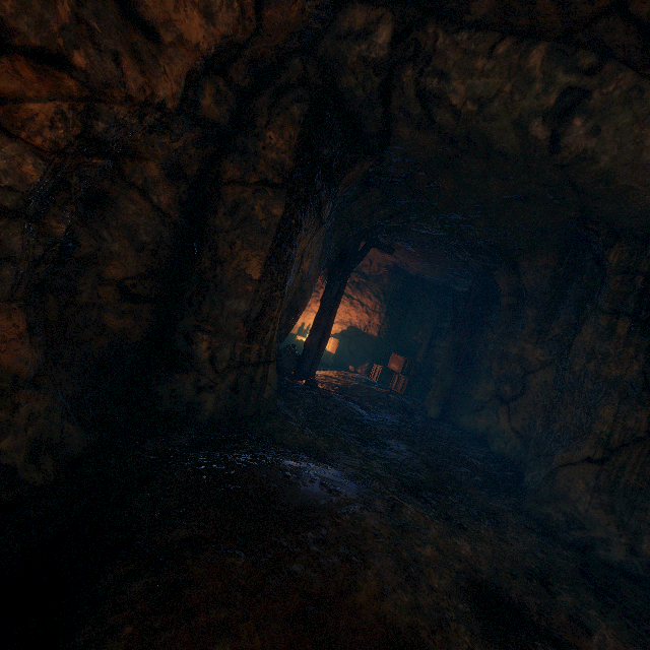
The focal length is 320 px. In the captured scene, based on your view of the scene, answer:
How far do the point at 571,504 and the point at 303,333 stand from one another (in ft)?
34.9

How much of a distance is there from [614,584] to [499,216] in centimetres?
544

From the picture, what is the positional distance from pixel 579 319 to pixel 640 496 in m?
3.07

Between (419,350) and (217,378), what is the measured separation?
10594mm

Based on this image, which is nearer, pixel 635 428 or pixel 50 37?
pixel 50 37

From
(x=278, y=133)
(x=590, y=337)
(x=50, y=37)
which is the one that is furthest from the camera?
(x=590, y=337)

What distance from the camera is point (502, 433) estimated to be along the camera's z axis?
7.50 metres

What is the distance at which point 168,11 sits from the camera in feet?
8.55

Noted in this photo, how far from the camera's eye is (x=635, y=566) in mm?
3770

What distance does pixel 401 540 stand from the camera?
2.81 m

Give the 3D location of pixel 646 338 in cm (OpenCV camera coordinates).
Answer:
(435, 19, 440)

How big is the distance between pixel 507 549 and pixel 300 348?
9508mm

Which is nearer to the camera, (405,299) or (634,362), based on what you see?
(634,362)

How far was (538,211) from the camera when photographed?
17.5 ft

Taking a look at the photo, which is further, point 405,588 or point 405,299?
point 405,299

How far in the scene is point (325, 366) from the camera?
41.1 ft

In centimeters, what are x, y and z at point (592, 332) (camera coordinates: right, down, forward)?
(446, 13, 542)

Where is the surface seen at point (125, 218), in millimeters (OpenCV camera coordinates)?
(-2143, -1140, 3490)

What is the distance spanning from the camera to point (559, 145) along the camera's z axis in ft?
12.9

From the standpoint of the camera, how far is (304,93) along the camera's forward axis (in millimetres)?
3859

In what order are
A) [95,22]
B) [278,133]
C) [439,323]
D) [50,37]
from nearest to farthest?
[50,37], [95,22], [278,133], [439,323]

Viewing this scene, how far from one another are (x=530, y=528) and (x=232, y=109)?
6390mm

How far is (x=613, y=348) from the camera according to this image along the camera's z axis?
4.85m
